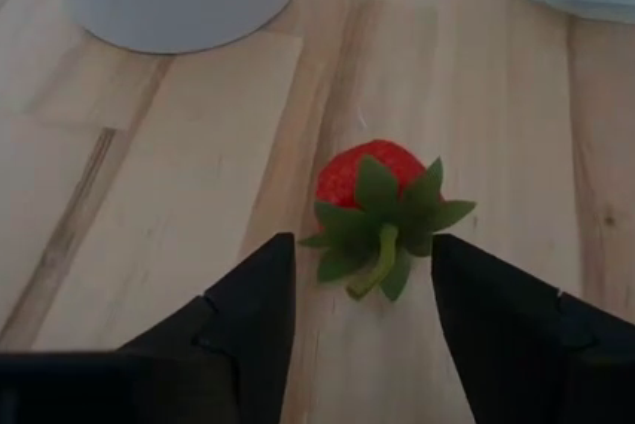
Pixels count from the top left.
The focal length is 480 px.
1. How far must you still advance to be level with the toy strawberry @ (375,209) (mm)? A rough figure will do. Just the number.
7
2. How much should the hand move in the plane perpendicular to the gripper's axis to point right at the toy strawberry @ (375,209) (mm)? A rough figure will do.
2 to the right, 10 up
